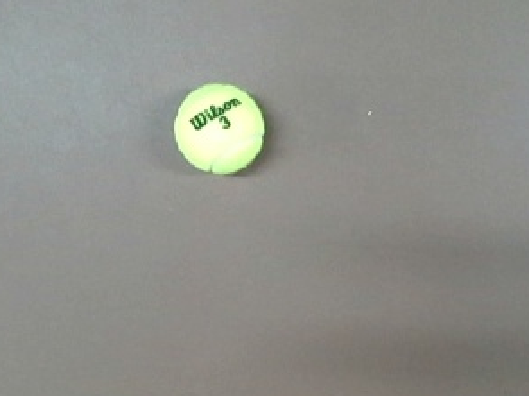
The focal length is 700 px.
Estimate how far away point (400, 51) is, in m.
0.567
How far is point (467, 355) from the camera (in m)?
0.616
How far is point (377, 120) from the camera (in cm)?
57.7
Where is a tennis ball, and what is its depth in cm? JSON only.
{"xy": [217, 128], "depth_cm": 51.3}
